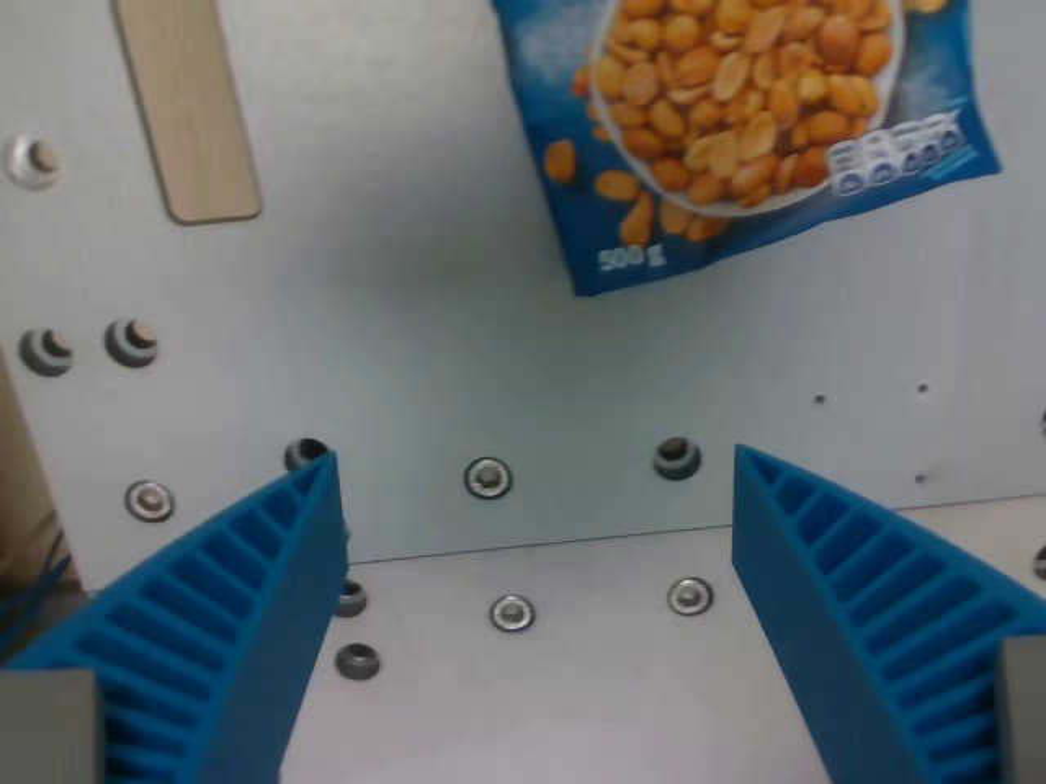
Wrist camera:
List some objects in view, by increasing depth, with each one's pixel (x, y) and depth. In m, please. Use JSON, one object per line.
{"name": "blue peanut bag", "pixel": [667, 138], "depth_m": 0.295}
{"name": "wooden strip", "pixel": [175, 51], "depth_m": 0.306}

